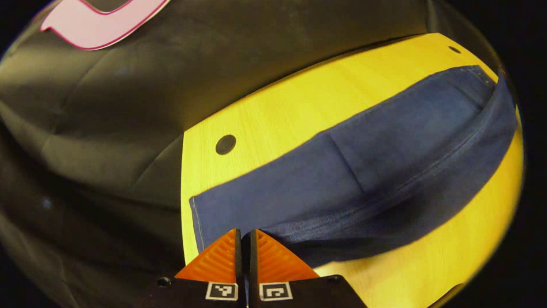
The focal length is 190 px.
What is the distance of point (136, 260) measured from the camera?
409mm

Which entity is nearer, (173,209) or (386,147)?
(386,147)

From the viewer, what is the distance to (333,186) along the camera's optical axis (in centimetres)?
25.2

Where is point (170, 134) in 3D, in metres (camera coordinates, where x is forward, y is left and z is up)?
(0.467, 0.291, 0.065)

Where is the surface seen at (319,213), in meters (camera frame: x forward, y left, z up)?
(0.235, -0.065, -0.091)

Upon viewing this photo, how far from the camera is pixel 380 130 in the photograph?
260 millimetres

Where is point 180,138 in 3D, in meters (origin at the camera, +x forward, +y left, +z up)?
(0.481, 0.266, 0.054)

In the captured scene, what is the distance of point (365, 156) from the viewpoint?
0.25 meters

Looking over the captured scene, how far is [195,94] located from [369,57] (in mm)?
454

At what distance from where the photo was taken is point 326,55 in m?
0.39

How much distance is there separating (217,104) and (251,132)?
5.72 inches

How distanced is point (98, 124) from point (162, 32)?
0.32 metres

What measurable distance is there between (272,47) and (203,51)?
0.490ft

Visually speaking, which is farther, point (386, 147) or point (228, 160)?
point (228, 160)

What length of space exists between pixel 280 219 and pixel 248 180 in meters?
0.10

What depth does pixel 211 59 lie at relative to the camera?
33.5 centimetres

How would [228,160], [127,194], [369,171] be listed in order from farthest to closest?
1. [127,194]
2. [228,160]
3. [369,171]

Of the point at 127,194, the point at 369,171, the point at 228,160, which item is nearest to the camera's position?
the point at 369,171

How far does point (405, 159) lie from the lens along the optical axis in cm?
22.1

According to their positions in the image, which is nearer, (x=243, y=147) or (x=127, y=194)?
(x=243, y=147)

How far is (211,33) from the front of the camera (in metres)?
0.28

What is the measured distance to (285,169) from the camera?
29.9 cm

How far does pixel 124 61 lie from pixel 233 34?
0.799ft
